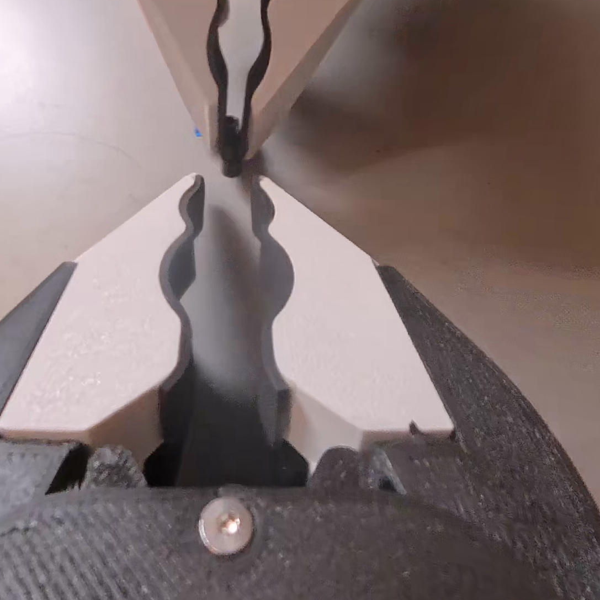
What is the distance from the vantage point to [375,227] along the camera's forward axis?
0.158 metres

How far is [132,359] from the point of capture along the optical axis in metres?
0.074

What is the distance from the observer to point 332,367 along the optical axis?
3.08 inches

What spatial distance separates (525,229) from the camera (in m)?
0.164

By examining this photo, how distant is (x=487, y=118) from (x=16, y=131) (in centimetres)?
17.7

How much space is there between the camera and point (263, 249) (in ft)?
0.345

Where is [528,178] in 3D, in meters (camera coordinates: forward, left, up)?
(0.167, -0.079, 0.046)

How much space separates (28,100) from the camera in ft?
0.481

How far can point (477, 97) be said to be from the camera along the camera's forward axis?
0.556 ft

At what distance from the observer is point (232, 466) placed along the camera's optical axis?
14.2 centimetres

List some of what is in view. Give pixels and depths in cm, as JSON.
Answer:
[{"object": "table", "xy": [531, 208], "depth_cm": 16.6}, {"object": "peg", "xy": [231, 148], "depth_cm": 13.5}]

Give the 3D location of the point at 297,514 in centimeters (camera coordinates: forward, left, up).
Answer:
(5.7, 0.1, -2.3)
